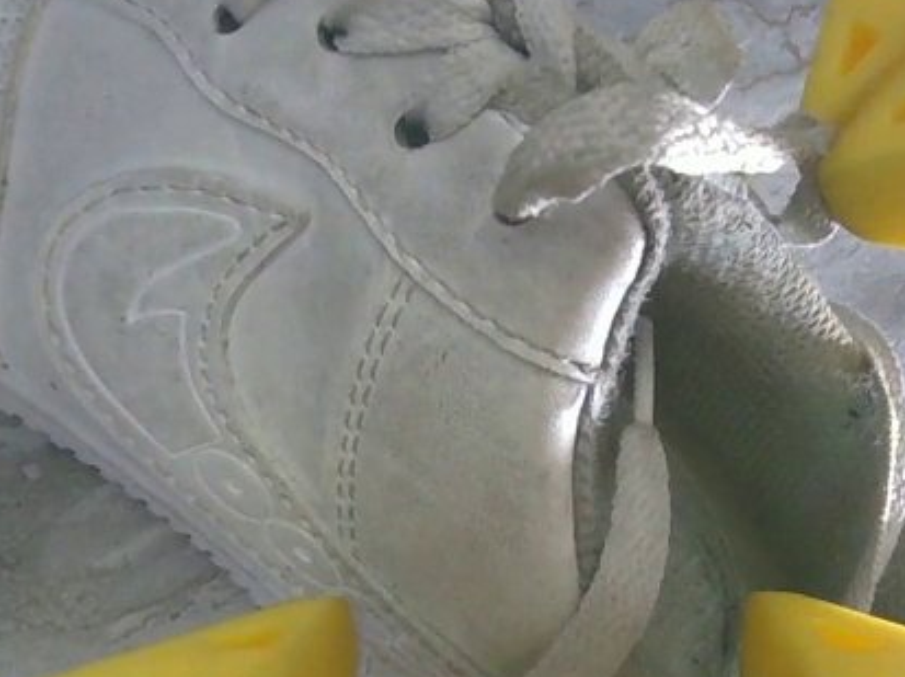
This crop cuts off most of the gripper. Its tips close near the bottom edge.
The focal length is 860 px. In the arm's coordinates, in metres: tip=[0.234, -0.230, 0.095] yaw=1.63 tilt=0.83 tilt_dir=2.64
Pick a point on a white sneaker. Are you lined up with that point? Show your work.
White sneaker: pixel (198, 233)
Going straight down, the gripper lands at: (546, 644)
Error right in the image ≈ -0.037 m
Error up in the image ≈ 0.044 m
Image right, in the arm's axes = (cos(yaw), sin(yaw)) = (cos(1.63), sin(1.63)) = (-0.059, 0.998)
Image up, in the arm's axes = (-sin(yaw), cos(yaw)) = (-0.998, -0.059)
Move = error right · image right + error up · image up = -0.037 · (-0.059, 0.998) + 0.044 · (-0.998, -0.059) = (-0.042, -0.040) m
Target = tip + move = (0.234, -0.230) + (-0.042, -0.040) = (0.192, -0.270) m
Length of the move = √((-0.042)² + (-0.040)²) = 0.058 m
Lined up (within 0.02 m)? 0.058 ≥ 0.02, so no
